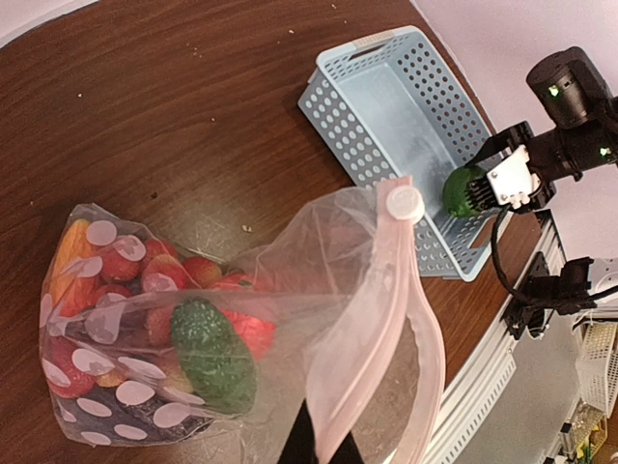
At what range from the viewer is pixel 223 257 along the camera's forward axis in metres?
0.309

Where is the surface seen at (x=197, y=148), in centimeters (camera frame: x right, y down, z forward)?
(-12.3, -9.6, 30.9)

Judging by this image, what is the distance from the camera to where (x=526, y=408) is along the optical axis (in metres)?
0.512

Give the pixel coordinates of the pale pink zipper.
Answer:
[386, 290]

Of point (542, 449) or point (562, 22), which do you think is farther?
point (542, 449)

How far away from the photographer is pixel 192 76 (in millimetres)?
314

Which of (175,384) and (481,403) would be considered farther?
(481,403)

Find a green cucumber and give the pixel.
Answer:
(212, 358)

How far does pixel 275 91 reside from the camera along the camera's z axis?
35.7 centimetres

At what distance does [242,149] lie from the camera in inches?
13.02

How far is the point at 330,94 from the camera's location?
0.307m

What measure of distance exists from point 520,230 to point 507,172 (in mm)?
318

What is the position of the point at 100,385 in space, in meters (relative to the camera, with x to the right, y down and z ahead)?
(-0.140, 0.092, 0.165)

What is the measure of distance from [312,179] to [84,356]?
0.285m

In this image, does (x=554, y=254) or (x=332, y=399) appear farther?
(x=554, y=254)

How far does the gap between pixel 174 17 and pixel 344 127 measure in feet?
0.844

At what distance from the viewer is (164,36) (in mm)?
302

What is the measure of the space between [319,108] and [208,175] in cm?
13.9

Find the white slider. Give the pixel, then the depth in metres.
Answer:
[403, 203], 0.131 metres

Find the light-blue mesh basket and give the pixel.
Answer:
(367, 145)

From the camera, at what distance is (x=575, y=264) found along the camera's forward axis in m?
0.431
